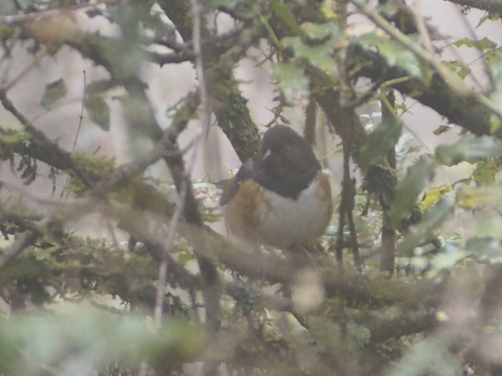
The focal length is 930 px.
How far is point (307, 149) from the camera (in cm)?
85.2
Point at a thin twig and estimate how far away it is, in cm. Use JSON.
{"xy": [81, 114], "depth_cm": 66.9}
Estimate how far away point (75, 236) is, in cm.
70.7
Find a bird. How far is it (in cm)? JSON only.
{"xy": [279, 194], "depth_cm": 84.3}
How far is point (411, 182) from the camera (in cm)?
53.6
